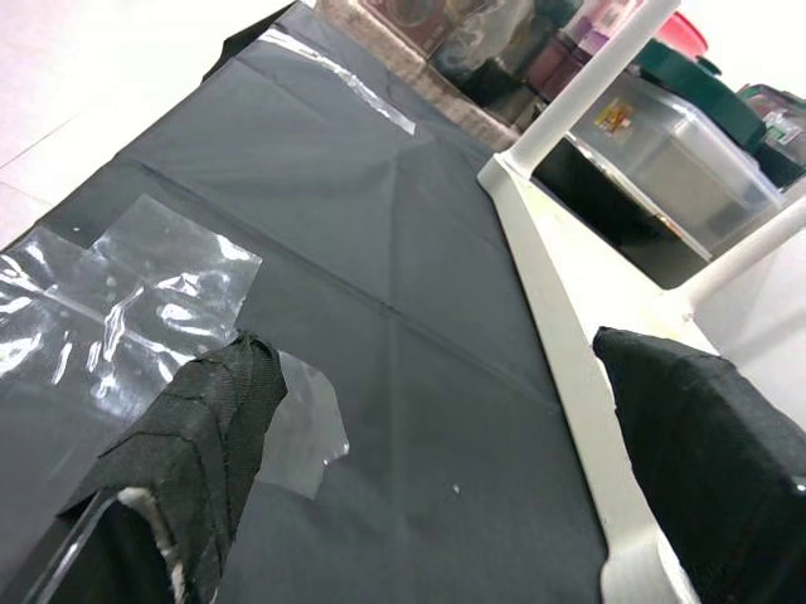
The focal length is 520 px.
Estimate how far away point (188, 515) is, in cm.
6.5
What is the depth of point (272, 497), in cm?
15.2
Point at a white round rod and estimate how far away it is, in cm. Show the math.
Position in the image: (530, 150)
Edges: (581, 70), (603, 91)
Apparent size = sqrt((603 - 581)**2 + (91 - 70)**2) = 30 px
Real size ~ 3.4 cm
Depth = focal length * real size / apparent size = 520 * 3.4 / 30 = 58.9 cm
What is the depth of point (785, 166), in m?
0.894
